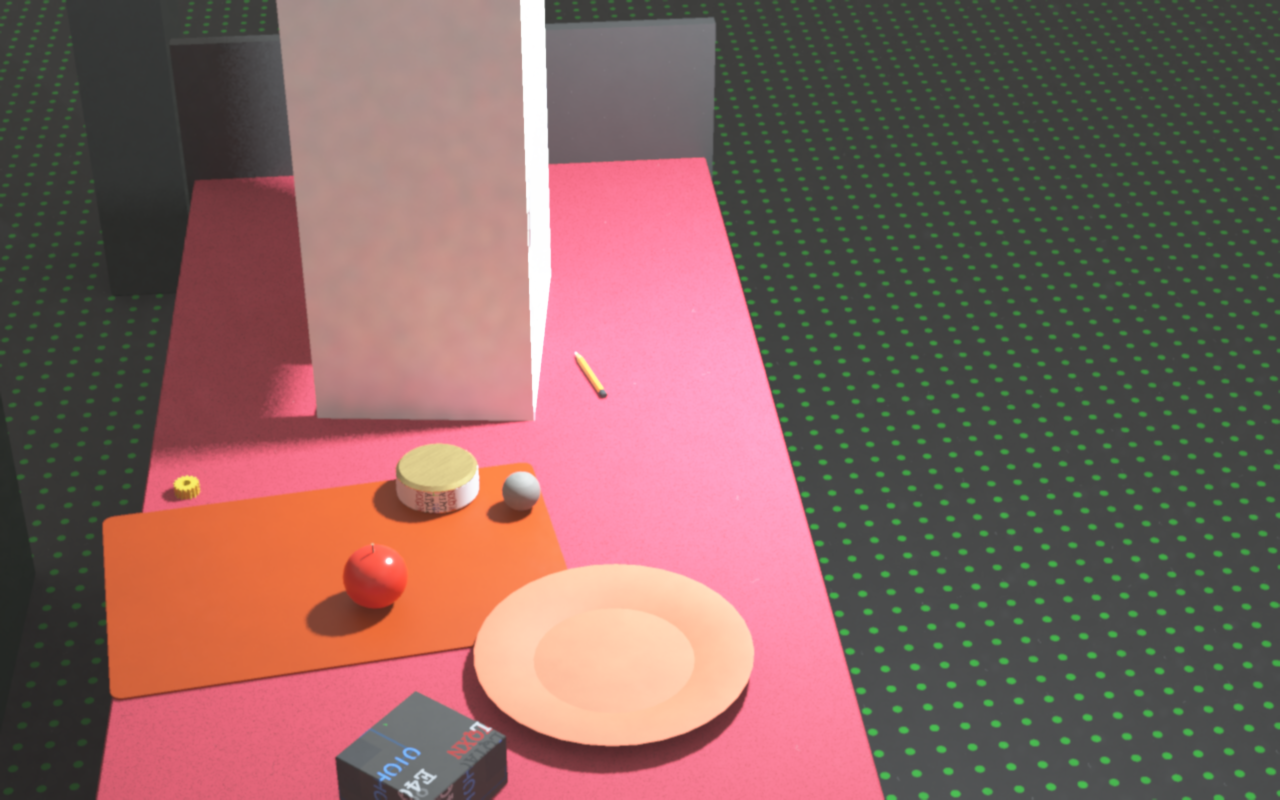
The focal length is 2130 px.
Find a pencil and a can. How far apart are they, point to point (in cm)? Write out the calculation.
Pencil: at (592, 376), depth: about 239.9 cm
Can: at (437, 478), depth: about 218.0 cm
Difference in the image plane: about 18.7 cm
Depth difference = 239.9 - 218.0 = 21.9 cm
Distance = sqrt(difference in the image plane^2 + depth difference^2) = sqrt(18.7^2 + 21.9^2) = 28.8 cm
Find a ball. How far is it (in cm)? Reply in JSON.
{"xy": [521, 491], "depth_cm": 216.8}
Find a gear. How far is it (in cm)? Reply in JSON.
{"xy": [186, 487], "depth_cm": 221.0}
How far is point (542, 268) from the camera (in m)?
2.591
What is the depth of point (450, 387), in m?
2.316
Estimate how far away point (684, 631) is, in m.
2.023
